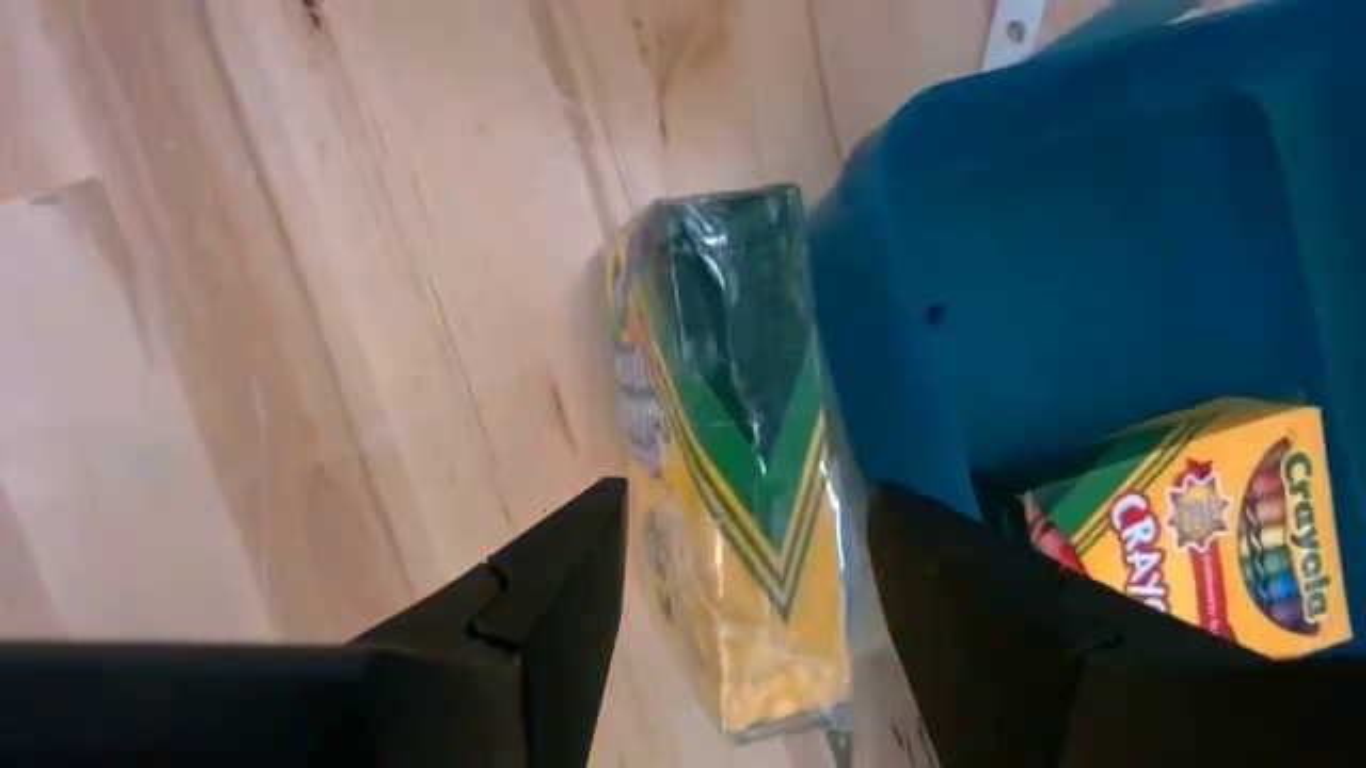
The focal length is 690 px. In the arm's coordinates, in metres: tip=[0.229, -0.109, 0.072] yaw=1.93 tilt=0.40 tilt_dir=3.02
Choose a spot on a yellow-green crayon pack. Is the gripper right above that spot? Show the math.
Yellow-green crayon pack: at (726, 491)
Where the gripper would land: (725, 489)
Offset right in the image ≈ 0.001 m
Offset up in the image ≈ -0.001 m
Image right, in the arm's axes = (cos(yaw), sin(yaw)) = (cos(1.93), sin(1.93)) = (-0.352, 0.936)
Image up, in the arm's axes = (-sin(yaw), cos(yaw)) = (-0.936, -0.352)
Move = offset right × image right + offset up × image up = 0.001 × (-0.352, 0.936) + (-0.001) × (-0.936, -0.352) = (0.001, 0.001) m
New position = tip + move = (0.229, -0.109) + (0.001, 0.001) = (0.230, -0.108) m
Length of the move = √(0.001² + 0.001²) = 0.001 m
Lined up (within 0.02 m)? 0.001 < 0.02, so yes
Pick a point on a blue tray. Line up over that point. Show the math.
Blue tray: at (1068, 254)
Where the gripper would land: (725, 489)
Offset right in the image ≈ 0.128 m
Offset up in the image ≈ 0.059 m
Image right, in the arm's axes = (cos(yaw), sin(yaw)) = (cos(1.93), sin(1.93)) = (-0.352, 0.936)
Image up, in the arm's axes = (-sin(yaw), cos(yaw)) = (-0.936, -0.352)
Move = offset right × image right + offset up × image up = 0.128 × (-0.352, 0.936) + 0.059 × (-0.936, -0.352) = (-0.100, 0.099) m
New position = tip + move = (0.229, -0.109) + (-0.100, 0.099) = (0.129, -0.010) m
Length of the move = √((-0.100)² + 0.099²) = 0.141 m
Lined up before moving (within 0.02 m)? 0.141 ≥ 0.02, so no
